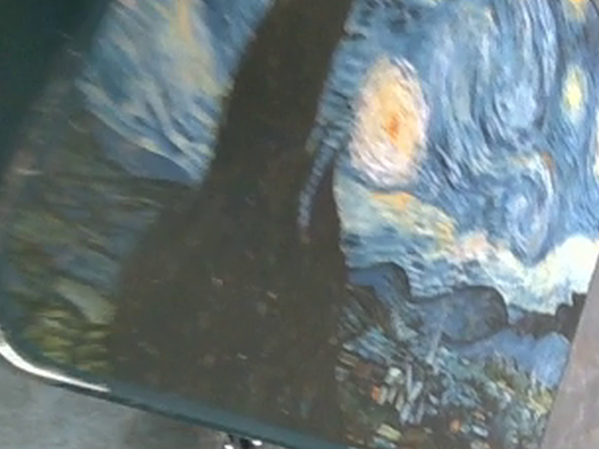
d(the spot at (333, 414), the spot at (385, 38)) (meters): 0.069
point-to-point distance the spot at (503, 150)–the spot at (170, 186) (meters): 0.090
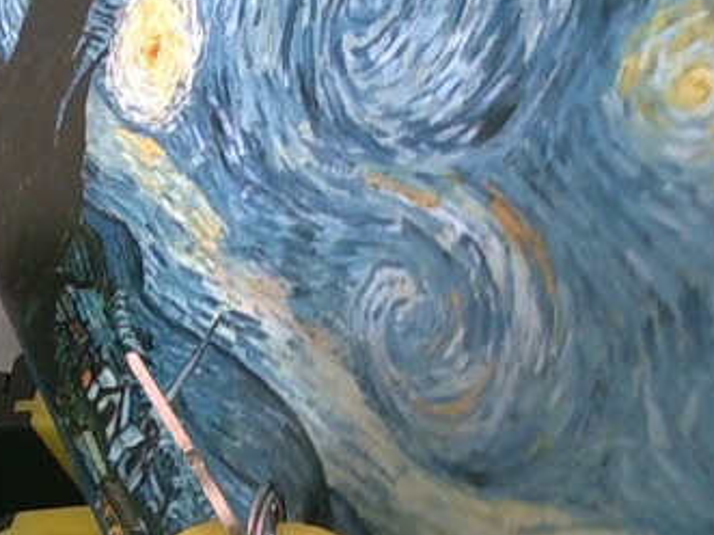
d(the spot at (456, 449), the spot at (475, 201)) (meters): 0.025
point-to-point distance the spot at (639, 467)–the spot at (648, 352) (meters): 0.010
